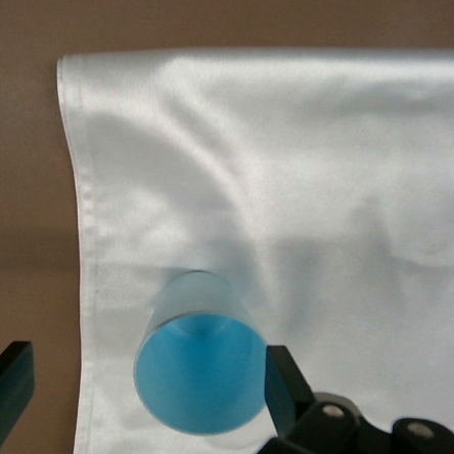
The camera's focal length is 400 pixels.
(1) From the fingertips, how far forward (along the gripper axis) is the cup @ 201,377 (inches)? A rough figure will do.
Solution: 3 in.
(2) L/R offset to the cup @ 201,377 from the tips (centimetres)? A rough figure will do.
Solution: Right 3 cm.
